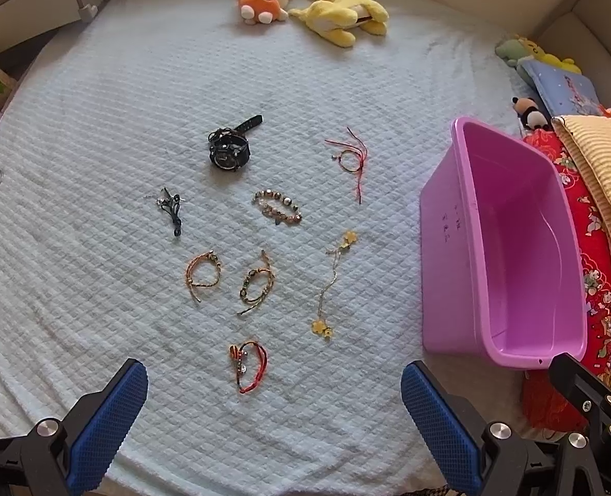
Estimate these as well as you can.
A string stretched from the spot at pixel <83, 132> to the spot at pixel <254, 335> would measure 21.5 in.
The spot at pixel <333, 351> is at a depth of 17.9 in.
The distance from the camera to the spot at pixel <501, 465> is 2.2 in.
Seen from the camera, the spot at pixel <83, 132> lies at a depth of 20.3 in.
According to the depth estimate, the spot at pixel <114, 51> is 24.0 in from the camera.
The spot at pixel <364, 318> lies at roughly 18.7 in from the camera.
